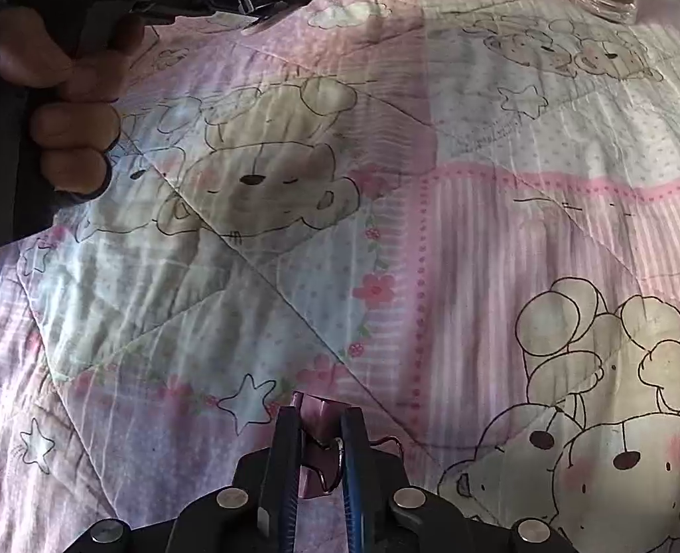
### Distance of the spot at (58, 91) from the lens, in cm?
I'd estimate 11.6 cm.

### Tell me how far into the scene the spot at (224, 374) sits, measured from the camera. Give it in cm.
Depth: 15.9 cm.

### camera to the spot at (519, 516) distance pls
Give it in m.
The depth is 0.114 m.

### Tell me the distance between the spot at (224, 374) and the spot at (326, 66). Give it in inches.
Approximately 7.9 in.

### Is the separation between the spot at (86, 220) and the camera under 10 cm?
No

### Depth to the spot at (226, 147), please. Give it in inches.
The spot at (226, 147) sits about 8.8 in away.

